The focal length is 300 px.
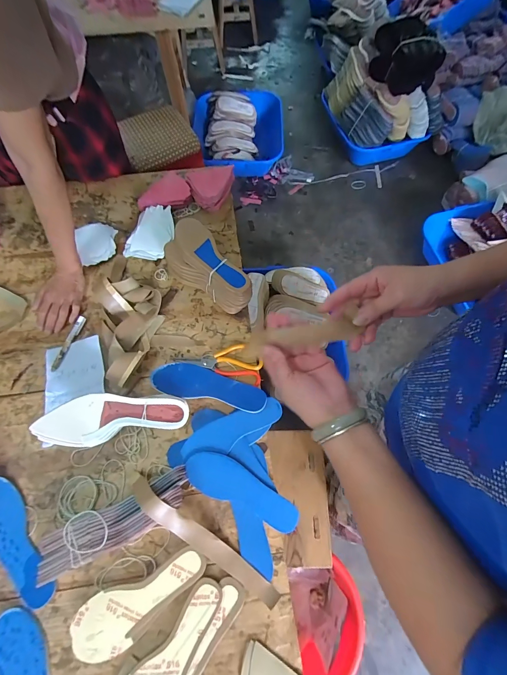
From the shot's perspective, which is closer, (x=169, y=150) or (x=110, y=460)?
(x=110, y=460)

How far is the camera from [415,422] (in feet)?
1.02

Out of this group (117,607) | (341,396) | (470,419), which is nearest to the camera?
(470,419)

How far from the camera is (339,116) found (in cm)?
169.3

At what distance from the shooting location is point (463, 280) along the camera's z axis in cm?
33.4

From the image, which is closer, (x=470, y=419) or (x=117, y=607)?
(x=470, y=419)

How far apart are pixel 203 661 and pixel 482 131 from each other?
2606 mm

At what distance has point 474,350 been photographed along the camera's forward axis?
0.25 m

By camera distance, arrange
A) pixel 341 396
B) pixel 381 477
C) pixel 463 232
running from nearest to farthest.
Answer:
pixel 381 477, pixel 341 396, pixel 463 232

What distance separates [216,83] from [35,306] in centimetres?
243.9

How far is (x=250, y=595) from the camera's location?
0.51 metres

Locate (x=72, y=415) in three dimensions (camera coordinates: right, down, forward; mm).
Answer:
(-312, 135, 514)

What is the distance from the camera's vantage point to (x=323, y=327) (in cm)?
37.4

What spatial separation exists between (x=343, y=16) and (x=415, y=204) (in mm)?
1254

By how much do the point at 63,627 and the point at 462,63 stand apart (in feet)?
9.85

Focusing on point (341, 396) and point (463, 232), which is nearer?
point (341, 396)

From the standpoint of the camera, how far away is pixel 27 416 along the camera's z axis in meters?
0.62

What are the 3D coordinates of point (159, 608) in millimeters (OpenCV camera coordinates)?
(-158, 454, 500)

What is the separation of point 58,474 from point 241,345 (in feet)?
1.45

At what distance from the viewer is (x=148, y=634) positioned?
0.49 metres

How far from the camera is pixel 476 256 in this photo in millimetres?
346

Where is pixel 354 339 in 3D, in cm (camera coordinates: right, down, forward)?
(12.5, 0.3, 37.0)

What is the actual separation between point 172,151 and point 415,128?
138.8cm
